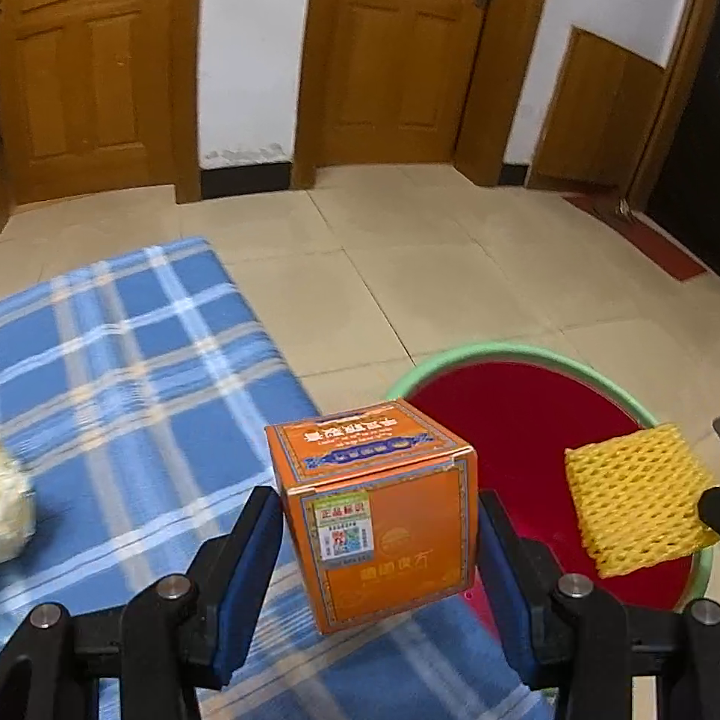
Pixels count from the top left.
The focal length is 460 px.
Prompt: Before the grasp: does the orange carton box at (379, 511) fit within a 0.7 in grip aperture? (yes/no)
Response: no

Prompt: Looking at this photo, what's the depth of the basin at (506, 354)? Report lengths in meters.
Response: roughly 0.34 m

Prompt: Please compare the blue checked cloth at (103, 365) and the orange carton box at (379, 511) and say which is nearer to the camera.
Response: the orange carton box

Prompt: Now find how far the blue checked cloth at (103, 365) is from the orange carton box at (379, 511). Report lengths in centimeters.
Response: roughly 23 cm

